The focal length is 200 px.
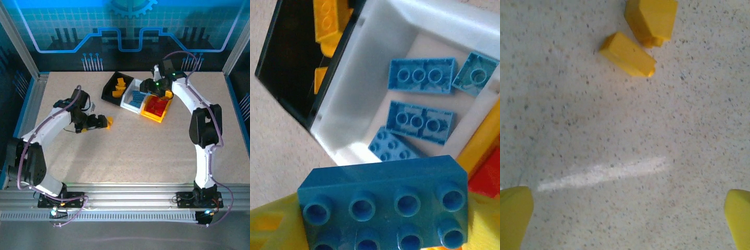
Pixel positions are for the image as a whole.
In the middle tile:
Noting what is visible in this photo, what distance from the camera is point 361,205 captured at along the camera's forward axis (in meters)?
0.076

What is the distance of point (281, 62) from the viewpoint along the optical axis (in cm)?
25.7

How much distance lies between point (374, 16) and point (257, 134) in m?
0.345

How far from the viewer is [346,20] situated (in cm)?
21.6

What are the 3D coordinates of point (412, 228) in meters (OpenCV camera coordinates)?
(0.014, 0.039, 0.075)

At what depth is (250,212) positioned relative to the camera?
72 millimetres

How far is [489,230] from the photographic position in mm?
58

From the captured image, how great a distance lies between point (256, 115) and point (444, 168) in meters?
0.414

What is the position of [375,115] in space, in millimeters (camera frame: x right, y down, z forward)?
(1, -11, 242)

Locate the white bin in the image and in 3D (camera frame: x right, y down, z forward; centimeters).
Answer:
[369, 52], at (-0.5, -6.3, 17.8)

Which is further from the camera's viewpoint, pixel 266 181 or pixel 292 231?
pixel 266 181

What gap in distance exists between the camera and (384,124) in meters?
0.237

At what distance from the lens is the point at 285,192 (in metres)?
0.352

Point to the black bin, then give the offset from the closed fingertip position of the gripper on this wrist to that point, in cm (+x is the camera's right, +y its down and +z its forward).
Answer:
(285, 57), offset (-11.6, -11.9, 16.5)

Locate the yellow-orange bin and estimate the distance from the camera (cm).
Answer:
[499, 119], 10.8 cm

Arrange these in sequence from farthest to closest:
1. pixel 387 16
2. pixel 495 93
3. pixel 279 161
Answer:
pixel 279 161
pixel 387 16
pixel 495 93

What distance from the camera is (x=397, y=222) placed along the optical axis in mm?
76

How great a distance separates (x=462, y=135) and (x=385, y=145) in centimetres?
10.6

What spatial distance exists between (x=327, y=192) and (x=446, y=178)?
44 mm

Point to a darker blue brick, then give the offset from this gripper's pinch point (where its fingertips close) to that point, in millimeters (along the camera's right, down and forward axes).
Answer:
(384, 208), offset (-2, -4, -17)

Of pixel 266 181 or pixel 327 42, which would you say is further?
pixel 266 181
